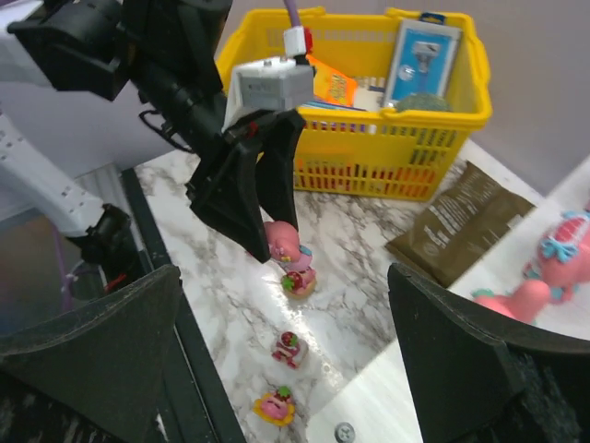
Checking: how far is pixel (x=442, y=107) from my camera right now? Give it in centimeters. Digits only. 58.6
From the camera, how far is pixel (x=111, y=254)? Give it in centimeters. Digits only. 61.0
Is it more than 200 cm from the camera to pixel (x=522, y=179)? No
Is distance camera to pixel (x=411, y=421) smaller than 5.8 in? No
